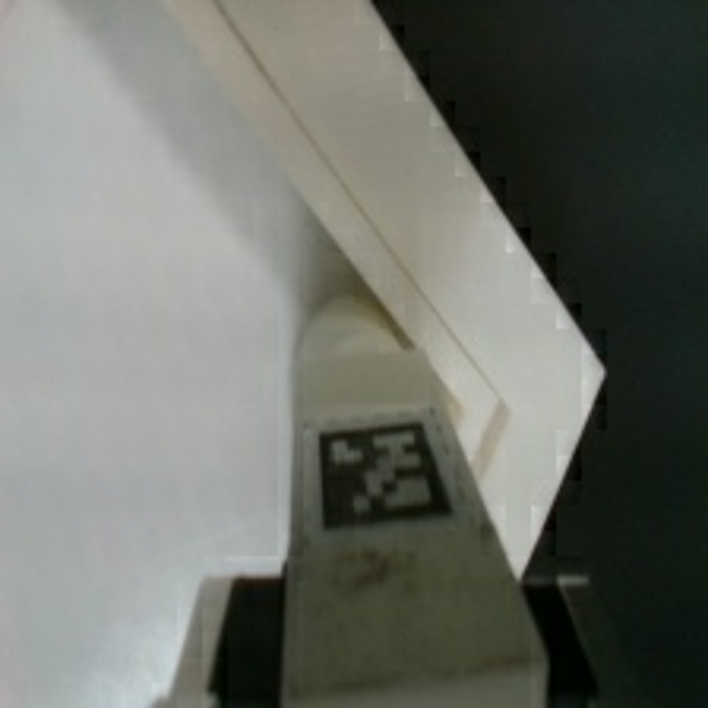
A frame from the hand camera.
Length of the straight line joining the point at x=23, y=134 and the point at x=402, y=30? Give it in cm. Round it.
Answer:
9 cm
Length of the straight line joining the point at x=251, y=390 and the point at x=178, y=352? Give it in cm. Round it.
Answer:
2 cm
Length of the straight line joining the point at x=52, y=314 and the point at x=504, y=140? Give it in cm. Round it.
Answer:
12 cm
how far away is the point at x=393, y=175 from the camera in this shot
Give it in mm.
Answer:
111 mm
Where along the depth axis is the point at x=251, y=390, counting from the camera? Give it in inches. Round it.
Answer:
5 in
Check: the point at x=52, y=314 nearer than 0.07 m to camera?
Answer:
No
